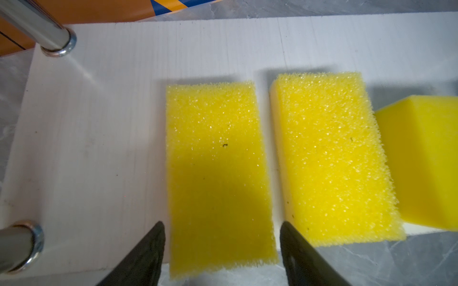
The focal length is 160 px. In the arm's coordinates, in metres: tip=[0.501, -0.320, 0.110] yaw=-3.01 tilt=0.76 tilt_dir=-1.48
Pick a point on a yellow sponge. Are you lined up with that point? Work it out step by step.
Yellow sponge: at (339, 198)
Spot straight below the gripper: (221, 231)
Error right in the picture ≈ 0.078 m
Error up in the picture ≈ 0.017 m
Picture right, in the arm's axes = (cos(yaw), sin(yaw)) = (cos(-3.01), sin(-3.01)) = (-0.991, -0.131)
Picture up, in the arm's axes = (-sin(yaw), cos(yaw)) = (0.131, -0.991)
Move = error right * picture right + error up * picture up = 0.078 * (-0.991, -0.131) + 0.017 * (0.131, -0.991) = (-0.075, -0.027) m
Target = tip + move = (0.501, -0.320) + (-0.075, -0.027) = (0.426, -0.347) m
Length of the move = sqrt((-0.075)^2 + (-0.027)^2) = 0.080 m
Lined up (within 0.02 m)? 0.080 >= 0.02, so no
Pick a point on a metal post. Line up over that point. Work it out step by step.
Metal post: at (56, 38)
Spot straight below the gripper: (221, 231)
Error right in the picture ≈ -0.144 m
Error up in the picture ≈ 0.142 m
Picture right, in the arm's axes = (cos(yaw), sin(yaw)) = (cos(-3.01), sin(-3.01)) = (-0.991, -0.131)
Picture up, in the arm's axes = (-sin(yaw), cos(yaw)) = (0.131, -0.991)
Move = error right * picture right + error up * picture up = -0.144 * (-0.991, -0.131) + 0.142 * (0.131, -0.991) = (0.161, -0.122) m
Target = tip + move = (0.501, -0.320) + (0.161, -0.122) = (0.662, -0.442) m
Length of the move = sqrt(0.161^2 + (-0.122)^2) = 0.202 m
Lined up before moving (within 0.02 m)? 0.202 >= 0.02, so no
